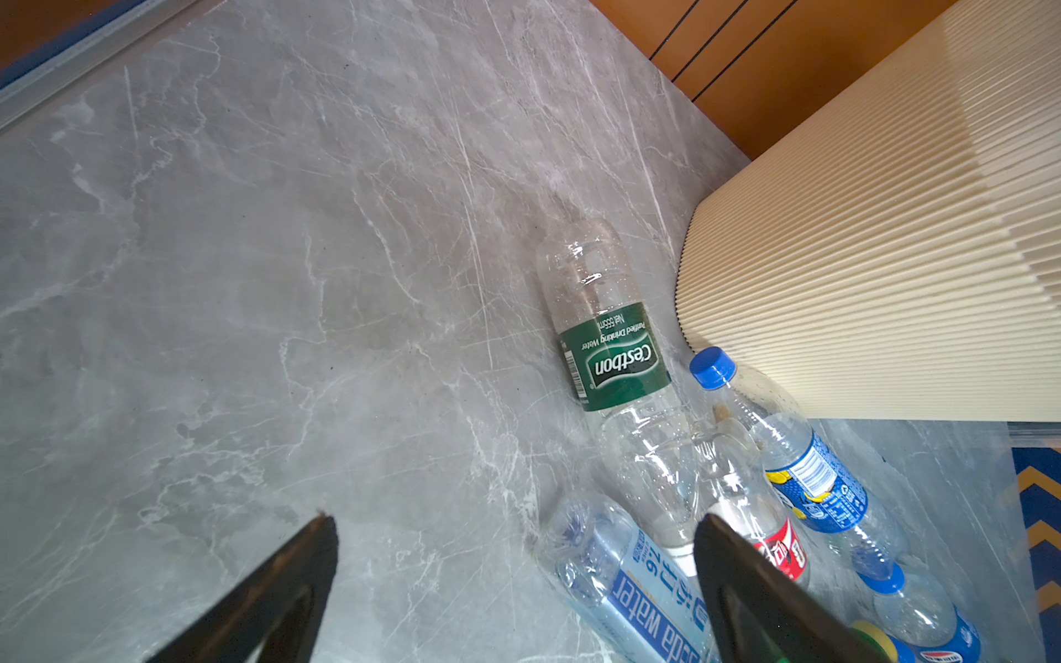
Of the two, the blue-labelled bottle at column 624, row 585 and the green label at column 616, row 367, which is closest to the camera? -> The blue-labelled bottle
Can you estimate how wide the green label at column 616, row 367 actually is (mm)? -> 59 mm
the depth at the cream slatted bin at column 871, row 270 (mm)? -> 227 mm
